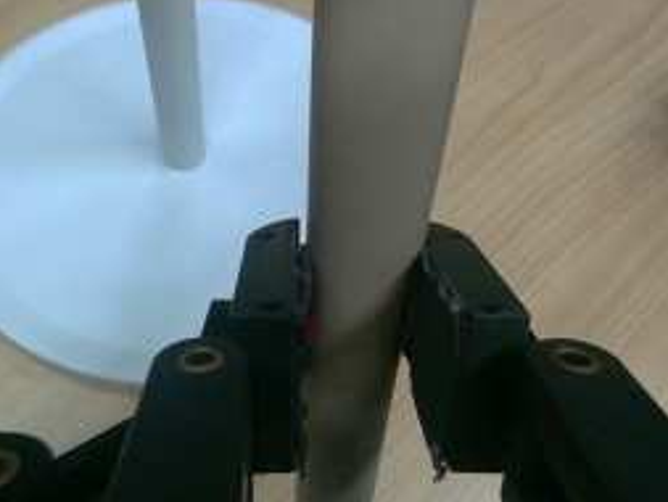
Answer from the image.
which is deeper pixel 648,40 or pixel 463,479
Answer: pixel 648,40
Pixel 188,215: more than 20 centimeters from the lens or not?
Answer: yes
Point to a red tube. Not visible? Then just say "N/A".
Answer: N/A
